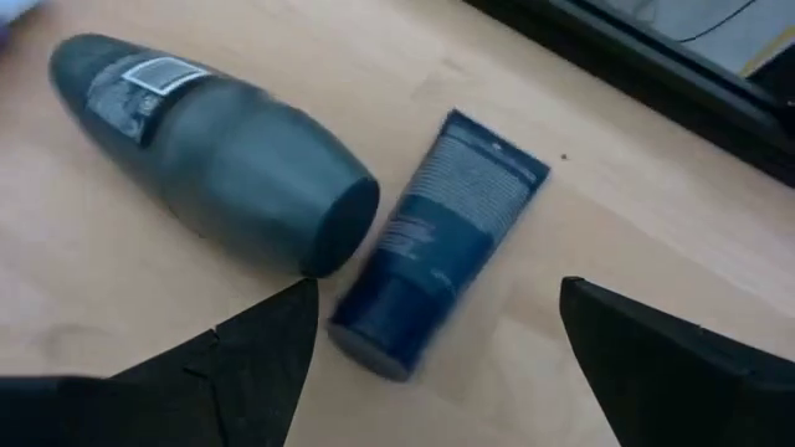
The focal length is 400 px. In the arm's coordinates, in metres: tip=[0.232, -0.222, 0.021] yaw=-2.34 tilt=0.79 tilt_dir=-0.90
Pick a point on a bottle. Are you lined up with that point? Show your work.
Bottle: at (252, 173)
Where the gripper would land, going straight down: (435, 297)
Error right in the picture ≈ -0.048 m
Error up in the picture ≈ 0.021 m
Picture right, in the arm's axes = (cos(yaw), sin(yaw)) = (cos(-2.34), sin(-2.34)) = (-0.696, -0.718)
Picture up, in the arm's axes = (-sin(yaw), cos(yaw)) = (0.718, -0.696)
Move = error right × picture right + error up × picture up = -0.048 × (-0.696, -0.718) + 0.021 × (0.718, -0.696) = (0.048, 0.020) m
New position = tip + move = (0.232, -0.222) + (0.048, 0.020) = (0.280, -0.202) m
Distance to move = √(0.048² + 0.020²) = 0.052 m
Lined up (within 0.02 m)? 0.052 ≥ 0.02, so no
